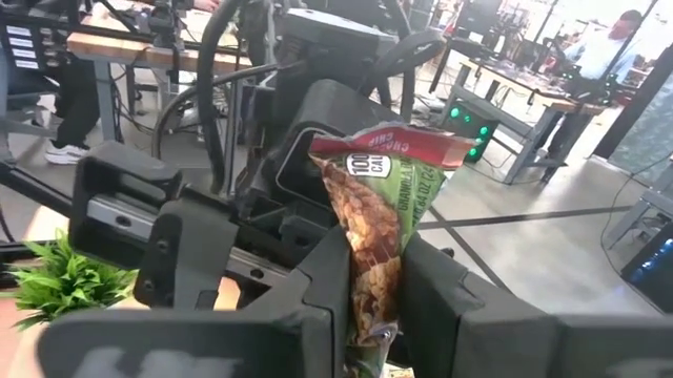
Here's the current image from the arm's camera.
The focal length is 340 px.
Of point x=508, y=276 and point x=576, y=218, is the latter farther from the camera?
Yes.
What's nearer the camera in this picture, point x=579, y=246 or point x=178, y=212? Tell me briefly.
Point x=178, y=212.
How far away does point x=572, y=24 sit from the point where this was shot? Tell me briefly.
3.30 metres, roughly.
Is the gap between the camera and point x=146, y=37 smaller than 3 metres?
Yes.
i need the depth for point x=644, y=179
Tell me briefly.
Estimated at 4.00 metres.
